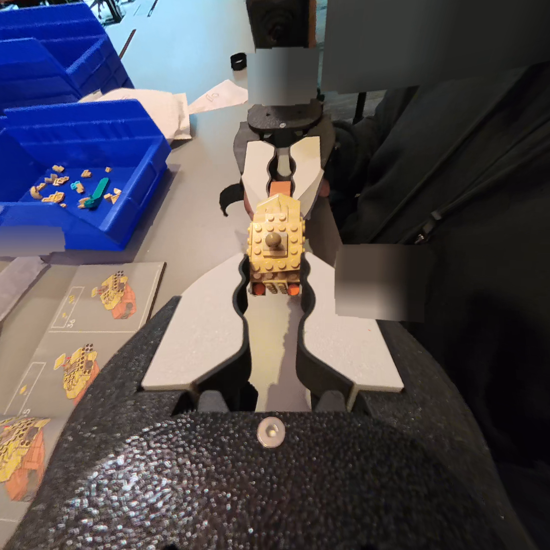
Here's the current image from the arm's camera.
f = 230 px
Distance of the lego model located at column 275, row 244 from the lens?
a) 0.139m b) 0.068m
a)
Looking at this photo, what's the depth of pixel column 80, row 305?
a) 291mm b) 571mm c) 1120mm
a)
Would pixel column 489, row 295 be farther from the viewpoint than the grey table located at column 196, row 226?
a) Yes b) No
b)
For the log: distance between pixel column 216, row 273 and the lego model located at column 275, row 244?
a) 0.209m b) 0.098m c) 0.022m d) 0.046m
d)
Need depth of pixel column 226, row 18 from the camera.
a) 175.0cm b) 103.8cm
b)
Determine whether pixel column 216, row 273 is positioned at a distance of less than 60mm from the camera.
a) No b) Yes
a)
